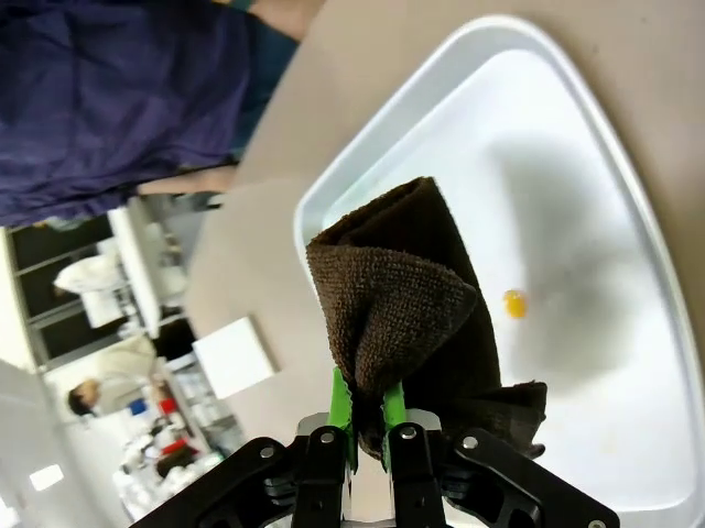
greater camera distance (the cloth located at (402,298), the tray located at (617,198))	tray
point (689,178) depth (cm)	14
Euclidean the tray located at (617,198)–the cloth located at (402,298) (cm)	14
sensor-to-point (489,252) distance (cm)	25
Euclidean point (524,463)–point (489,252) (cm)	19
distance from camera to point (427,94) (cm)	24
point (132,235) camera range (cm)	169
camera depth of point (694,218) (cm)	14
